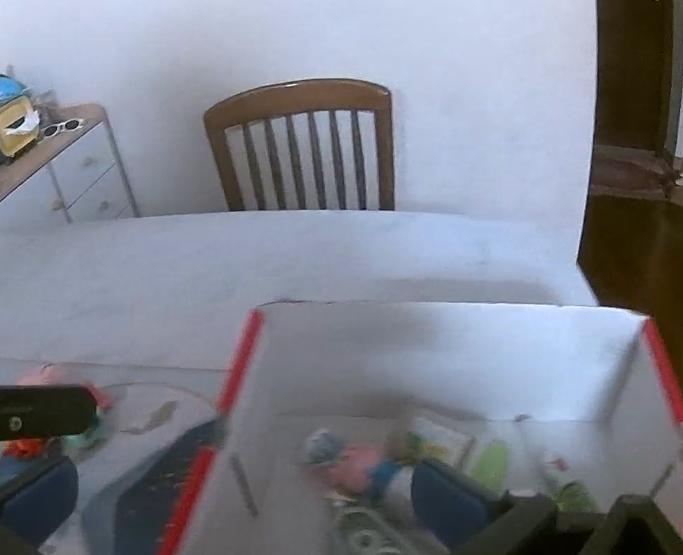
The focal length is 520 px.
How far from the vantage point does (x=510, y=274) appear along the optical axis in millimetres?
536

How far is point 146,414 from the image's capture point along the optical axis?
412 millimetres

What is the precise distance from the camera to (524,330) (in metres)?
0.332

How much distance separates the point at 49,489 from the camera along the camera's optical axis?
0.307 ft

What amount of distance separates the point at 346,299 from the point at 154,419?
222 millimetres

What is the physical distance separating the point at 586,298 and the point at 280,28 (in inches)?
37.46

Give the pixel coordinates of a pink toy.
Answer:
[50, 377]

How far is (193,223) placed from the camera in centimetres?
68.2

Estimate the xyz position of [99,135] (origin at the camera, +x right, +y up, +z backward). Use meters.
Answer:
(-0.623, 0.395, -1.236)

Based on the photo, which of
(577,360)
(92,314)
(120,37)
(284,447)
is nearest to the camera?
(577,360)

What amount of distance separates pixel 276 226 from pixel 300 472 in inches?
14.38

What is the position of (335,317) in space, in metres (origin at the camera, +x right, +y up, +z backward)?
(-0.004, -0.026, -0.343)

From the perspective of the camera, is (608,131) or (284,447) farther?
(608,131)

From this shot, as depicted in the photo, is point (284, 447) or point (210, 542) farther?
point (284, 447)

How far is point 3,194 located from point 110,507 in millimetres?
829

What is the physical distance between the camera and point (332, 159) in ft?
4.246

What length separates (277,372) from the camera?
1.225 feet

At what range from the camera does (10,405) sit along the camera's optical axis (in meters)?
0.141
